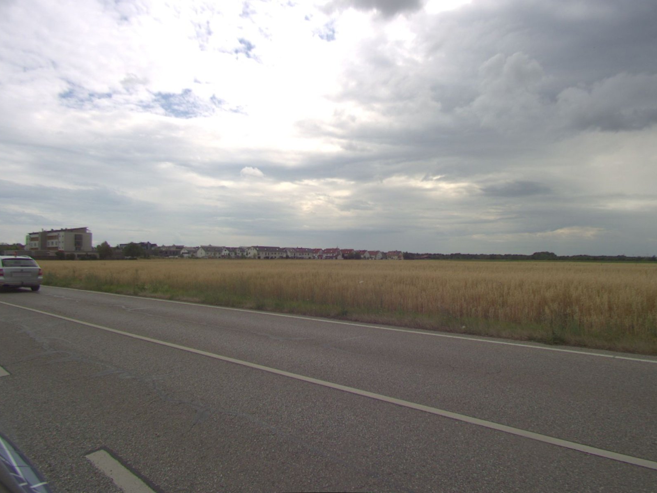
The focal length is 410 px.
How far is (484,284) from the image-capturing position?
1031cm

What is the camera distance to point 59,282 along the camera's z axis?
72.1ft

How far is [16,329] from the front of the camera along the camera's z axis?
8.30 m

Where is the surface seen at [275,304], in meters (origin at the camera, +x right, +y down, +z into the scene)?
(-1.52, 1.61, 11.78)

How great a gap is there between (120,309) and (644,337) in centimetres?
1212

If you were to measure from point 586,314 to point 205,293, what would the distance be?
1087 cm

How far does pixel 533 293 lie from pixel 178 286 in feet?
42.7

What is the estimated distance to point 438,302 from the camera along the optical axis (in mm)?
10455

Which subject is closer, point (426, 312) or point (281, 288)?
point (426, 312)

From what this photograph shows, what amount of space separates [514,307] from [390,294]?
301cm

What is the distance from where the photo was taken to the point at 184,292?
620 inches

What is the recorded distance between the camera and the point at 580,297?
8.43m

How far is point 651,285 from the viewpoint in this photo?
8292 millimetres

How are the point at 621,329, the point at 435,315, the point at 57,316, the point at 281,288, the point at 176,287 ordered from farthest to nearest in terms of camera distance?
the point at 176,287 > the point at 281,288 > the point at 57,316 > the point at 435,315 > the point at 621,329

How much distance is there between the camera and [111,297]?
15991mm

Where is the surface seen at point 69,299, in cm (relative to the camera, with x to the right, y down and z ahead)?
(-940, 186, 1489)

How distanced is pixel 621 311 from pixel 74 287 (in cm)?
2198

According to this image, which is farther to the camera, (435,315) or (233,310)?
(233,310)

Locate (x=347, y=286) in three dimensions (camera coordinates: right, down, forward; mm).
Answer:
(548, 1129, 11778)

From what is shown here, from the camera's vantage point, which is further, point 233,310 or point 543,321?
point 233,310

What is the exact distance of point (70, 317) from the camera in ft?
32.9

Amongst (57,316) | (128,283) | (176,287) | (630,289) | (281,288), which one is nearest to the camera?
(630,289)

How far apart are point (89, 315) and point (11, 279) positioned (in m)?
7.68
